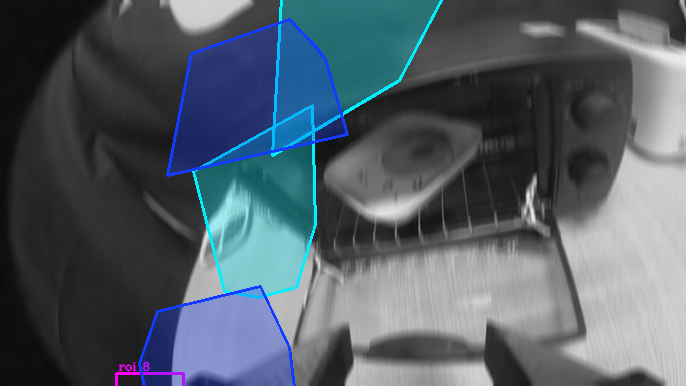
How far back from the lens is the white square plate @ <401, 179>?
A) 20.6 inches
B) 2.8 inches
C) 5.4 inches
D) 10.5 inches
D) 10.5 inches

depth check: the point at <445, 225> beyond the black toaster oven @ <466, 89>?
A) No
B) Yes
B) Yes

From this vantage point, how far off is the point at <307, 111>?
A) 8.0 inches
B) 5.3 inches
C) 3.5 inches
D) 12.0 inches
A) 8.0 inches

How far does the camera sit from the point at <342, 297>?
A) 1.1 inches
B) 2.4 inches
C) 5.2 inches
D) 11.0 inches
D) 11.0 inches

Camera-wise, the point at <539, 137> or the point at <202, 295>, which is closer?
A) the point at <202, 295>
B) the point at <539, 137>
B) the point at <539, 137>

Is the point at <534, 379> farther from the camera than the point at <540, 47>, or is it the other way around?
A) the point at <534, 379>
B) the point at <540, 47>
B) the point at <540, 47>

